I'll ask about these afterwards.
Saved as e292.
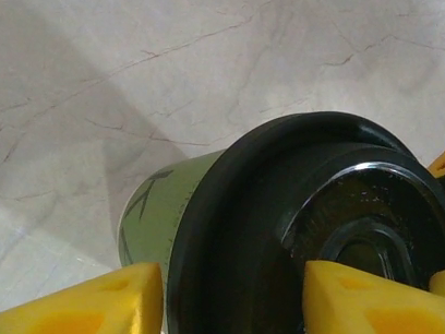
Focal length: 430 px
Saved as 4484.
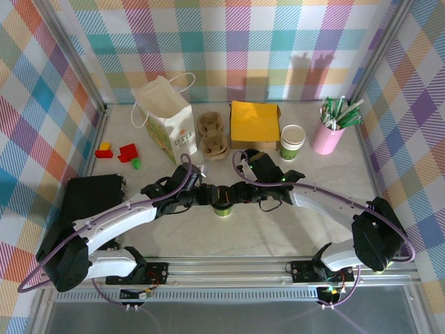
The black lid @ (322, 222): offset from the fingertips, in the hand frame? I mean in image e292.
right: 20 mm, up: 12 mm, forward: 7 mm
